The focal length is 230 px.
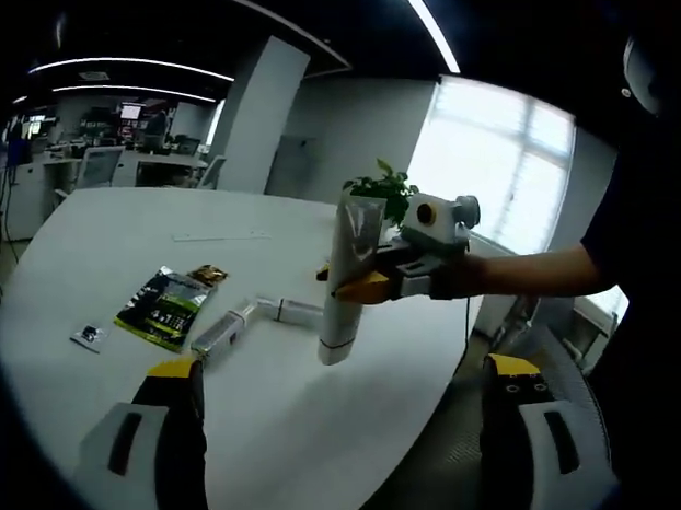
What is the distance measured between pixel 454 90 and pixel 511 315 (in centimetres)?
268.6

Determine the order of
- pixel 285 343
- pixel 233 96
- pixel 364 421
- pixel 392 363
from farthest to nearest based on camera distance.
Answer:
1. pixel 233 96
2. pixel 392 363
3. pixel 285 343
4. pixel 364 421

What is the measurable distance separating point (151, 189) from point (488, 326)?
2.98m

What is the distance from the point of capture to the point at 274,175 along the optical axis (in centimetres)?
396.2

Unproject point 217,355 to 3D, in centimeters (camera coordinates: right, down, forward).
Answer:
(-14.1, 11.5, 22.1)

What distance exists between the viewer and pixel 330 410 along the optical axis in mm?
219

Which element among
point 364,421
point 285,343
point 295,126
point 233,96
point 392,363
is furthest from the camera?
point 295,126

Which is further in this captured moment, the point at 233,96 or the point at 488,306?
the point at 233,96

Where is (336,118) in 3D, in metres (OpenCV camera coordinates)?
(-0.065, -2.101, 3.142)

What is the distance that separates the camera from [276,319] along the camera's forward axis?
338mm

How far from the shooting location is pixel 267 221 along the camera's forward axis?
0.80 metres

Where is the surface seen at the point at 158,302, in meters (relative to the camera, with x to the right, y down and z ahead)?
(-0.265, 0.069, 0.255)

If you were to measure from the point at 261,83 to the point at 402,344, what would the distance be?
10.677 ft

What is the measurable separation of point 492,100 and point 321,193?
2.73 m

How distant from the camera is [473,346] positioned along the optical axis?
1922mm

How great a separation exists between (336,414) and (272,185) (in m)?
4.25

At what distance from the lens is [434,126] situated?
2.32 metres

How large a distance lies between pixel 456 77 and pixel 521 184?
5.138 ft

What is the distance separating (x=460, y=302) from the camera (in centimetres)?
65.7

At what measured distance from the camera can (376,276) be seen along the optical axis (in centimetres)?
21.4

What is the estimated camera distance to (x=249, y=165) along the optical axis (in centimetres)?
278.7

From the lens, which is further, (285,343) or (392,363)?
(392,363)

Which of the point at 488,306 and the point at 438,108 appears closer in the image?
the point at 488,306
